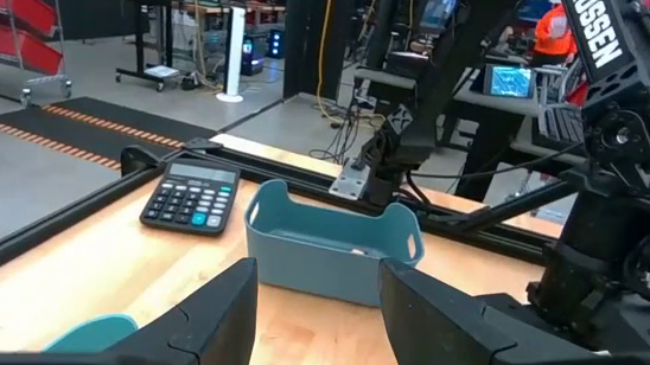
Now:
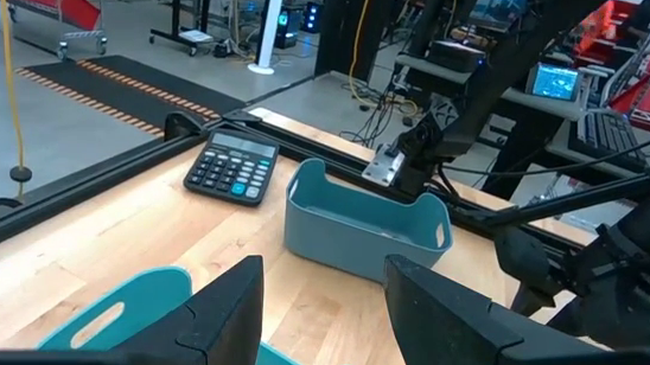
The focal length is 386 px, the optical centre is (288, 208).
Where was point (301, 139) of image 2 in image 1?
[263, 160]
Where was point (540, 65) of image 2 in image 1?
[494, 68]
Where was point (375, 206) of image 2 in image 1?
[343, 222]
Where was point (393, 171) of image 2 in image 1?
[360, 184]
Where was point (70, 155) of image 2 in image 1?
[38, 202]
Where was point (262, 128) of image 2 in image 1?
[224, 154]
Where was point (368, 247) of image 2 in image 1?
[336, 266]
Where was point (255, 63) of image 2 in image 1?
[223, 92]
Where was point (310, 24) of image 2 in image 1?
[274, 50]
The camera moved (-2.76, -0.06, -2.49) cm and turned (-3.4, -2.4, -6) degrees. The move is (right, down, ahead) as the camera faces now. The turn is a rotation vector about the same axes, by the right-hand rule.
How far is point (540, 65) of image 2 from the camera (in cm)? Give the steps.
In image 1: (494, 68)
Lens distortion: small
Without the rotation = (494, 68) rotated by (3.4, 2.4, 6) degrees = (536, 62)
Shift in x = 536 - 540 = -4 px, too small to triangulate
Estimated depth ≈ 91.6 cm
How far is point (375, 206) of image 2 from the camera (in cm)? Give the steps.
In image 1: (343, 222)
Lens distortion: small
Without the rotation = (343, 222) rotated by (3.4, 2.4, 6) degrees = (359, 206)
Shift in x = 359 - 375 = -16 px
Pixels from centre = 359 - 288 = 71 px
Depth = (focal length · move right - pixels from centre · move ahead) / shift = (386 · (-2.76) - 71 · (-2.49)) / (-16) = (-1065.36 - (-176.79)) / (-16) = -888.57 / (-16) = 55.5 cm
